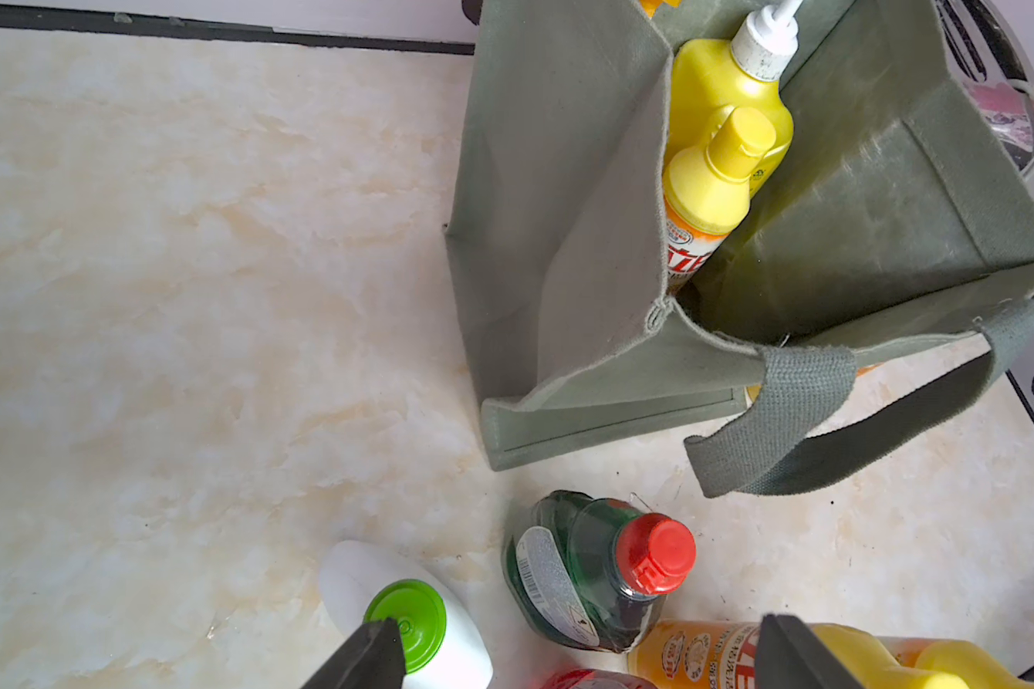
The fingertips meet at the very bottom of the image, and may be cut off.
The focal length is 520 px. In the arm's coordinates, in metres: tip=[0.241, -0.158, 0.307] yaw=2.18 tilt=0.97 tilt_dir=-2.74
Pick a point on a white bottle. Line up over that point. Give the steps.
White bottle: pixel (433, 622)
Spot straight below the gripper: (480, 645)
Offset right in the picture ≈ -0.022 m
Offset up in the picture ≈ 0.007 m
Picture right, in the arm's axes = (cos(yaw), sin(yaw)) = (cos(2.18), sin(2.18)) = (-0.572, 0.820)
Picture up, in the arm's axes = (-sin(yaw), cos(yaw)) = (-0.820, -0.572)
Move = offset right · picture right + offset up · picture up = -0.022 · (-0.572, 0.820) + 0.007 · (-0.820, -0.572) = (0.007, -0.022) m
Target = tip + move = (0.241, -0.158) + (0.007, -0.022) = (0.248, -0.180) m
Distance to move = √(0.007² + (-0.022)²) = 0.023 m
Lined up before the move (within 0.02 m)? 0.023 ≥ 0.02, so no
